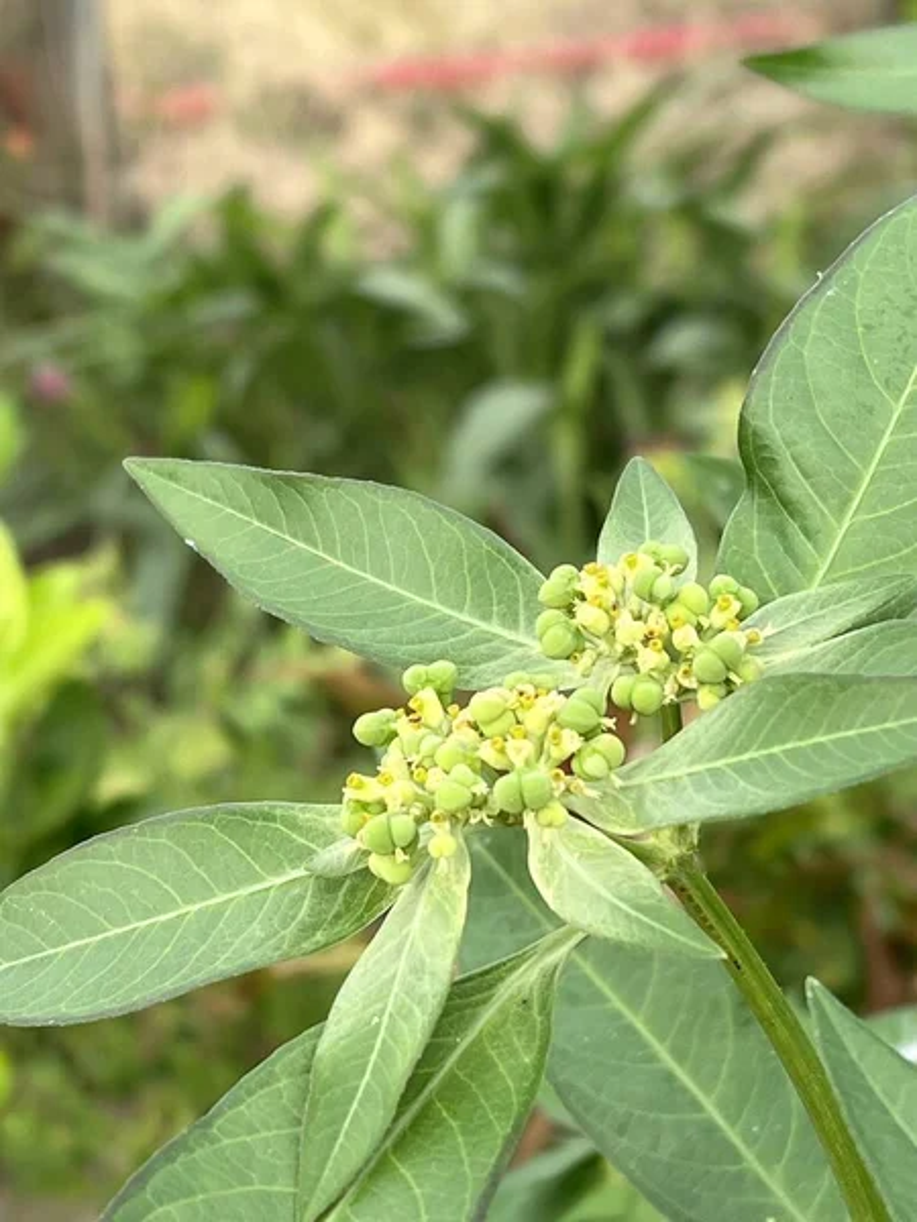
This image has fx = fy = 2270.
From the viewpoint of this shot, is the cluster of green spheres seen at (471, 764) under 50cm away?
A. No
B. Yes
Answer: B
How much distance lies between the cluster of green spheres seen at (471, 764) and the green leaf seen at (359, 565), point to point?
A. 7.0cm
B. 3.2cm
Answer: B
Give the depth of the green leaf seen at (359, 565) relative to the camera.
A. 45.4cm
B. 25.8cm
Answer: B
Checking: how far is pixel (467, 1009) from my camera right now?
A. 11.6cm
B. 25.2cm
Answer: B
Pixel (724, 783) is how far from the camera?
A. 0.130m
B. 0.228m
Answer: B
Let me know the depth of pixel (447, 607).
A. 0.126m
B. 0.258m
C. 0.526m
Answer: B
